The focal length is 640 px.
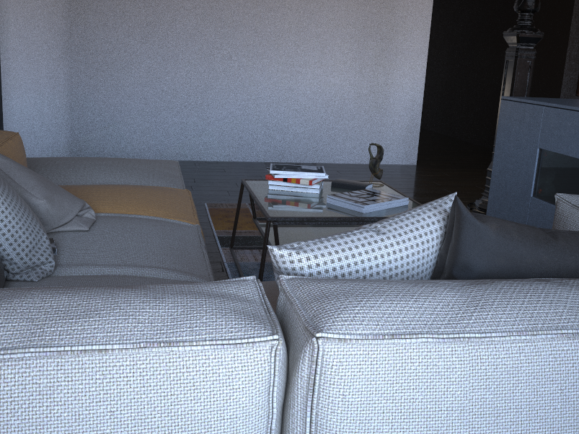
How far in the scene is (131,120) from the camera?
19.1 feet

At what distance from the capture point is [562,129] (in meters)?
3.62

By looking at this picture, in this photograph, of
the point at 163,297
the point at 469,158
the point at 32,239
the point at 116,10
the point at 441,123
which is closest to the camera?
the point at 163,297

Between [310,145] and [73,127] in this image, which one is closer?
[73,127]

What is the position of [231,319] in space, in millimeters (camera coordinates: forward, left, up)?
(979, 89, -157)

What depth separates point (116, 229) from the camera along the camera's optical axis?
7.24 ft

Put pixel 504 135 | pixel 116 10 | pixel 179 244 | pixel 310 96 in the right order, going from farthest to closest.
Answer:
pixel 310 96 > pixel 116 10 > pixel 504 135 > pixel 179 244

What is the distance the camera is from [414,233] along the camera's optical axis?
1.35 metres

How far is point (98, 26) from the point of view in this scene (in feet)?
18.3

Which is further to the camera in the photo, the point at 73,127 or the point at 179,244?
the point at 73,127

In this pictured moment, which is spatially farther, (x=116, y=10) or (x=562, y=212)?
(x=116, y=10)

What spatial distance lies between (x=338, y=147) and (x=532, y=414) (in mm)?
5366

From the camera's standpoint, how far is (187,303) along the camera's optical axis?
1.01 meters

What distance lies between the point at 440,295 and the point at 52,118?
5.27 meters

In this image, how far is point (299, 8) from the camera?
19.3 ft

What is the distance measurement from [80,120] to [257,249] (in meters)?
3.09

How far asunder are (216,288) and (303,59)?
5187 millimetres

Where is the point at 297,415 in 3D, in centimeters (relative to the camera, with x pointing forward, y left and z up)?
(101, -1, -31)

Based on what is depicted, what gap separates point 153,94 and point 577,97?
4.35 m

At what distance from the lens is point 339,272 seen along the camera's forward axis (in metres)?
1.25

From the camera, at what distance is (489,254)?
1318 mm

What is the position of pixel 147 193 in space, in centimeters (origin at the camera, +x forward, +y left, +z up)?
(285, 64, 11)

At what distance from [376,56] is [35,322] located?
18.5 ft
